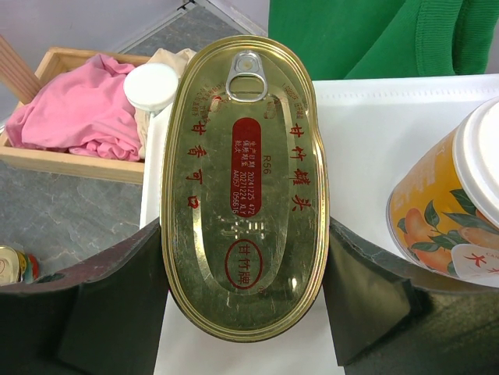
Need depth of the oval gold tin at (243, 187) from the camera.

about 13.0 centimetres

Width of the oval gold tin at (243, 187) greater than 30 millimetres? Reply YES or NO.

YES

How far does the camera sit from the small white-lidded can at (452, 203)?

about 12.0 centimetres

